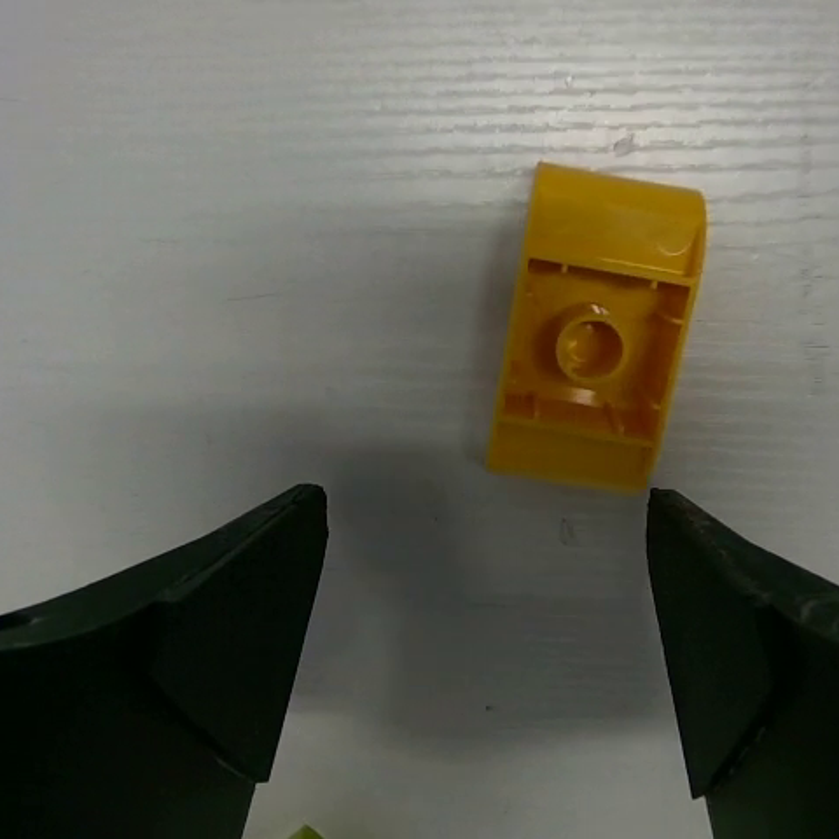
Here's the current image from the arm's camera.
<question>Does reaching the orange lego at (595, 350) mean moving the hand left or right?</question>
<answer>Right.</answer>
<question>What distance along the pointing axis separates the jaws from the orange lego at (595, 350)? Measure in centimetres.</question>
<answer>1.3 centimeters.</answer>
